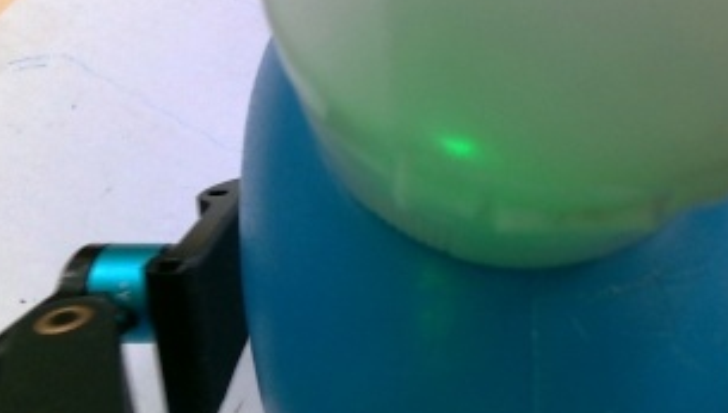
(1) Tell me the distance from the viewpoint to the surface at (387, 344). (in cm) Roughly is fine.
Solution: 7 cm, roughly.
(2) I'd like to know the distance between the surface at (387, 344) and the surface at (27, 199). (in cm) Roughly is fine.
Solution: My estimate is 23 cm.
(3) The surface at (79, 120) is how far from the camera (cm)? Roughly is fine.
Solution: Around 25 cm.
